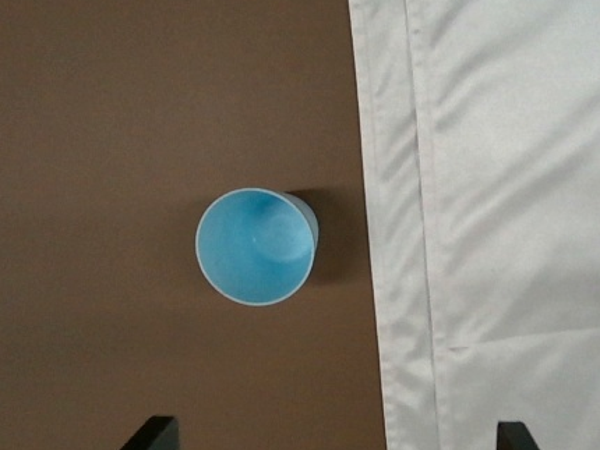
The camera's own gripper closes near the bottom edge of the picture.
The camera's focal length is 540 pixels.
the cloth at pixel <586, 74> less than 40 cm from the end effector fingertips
yes
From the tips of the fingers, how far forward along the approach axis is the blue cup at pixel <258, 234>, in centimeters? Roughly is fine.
27
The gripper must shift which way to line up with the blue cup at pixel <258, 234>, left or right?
left
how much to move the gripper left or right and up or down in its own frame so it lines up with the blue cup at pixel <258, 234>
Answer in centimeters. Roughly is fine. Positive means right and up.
-8, 4
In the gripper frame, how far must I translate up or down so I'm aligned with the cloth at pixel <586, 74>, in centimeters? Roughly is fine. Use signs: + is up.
16
